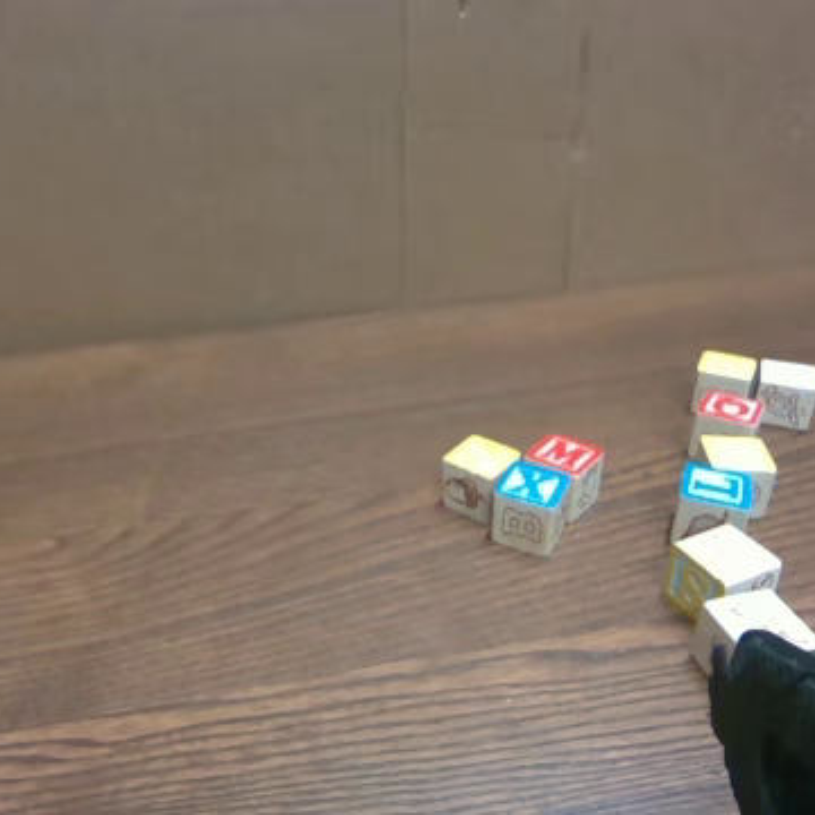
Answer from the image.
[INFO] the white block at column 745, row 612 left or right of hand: right
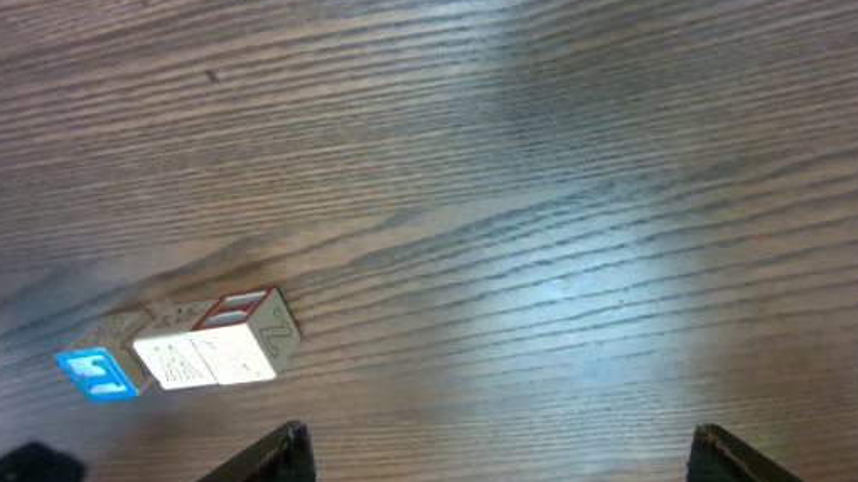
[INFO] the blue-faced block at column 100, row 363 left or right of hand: left
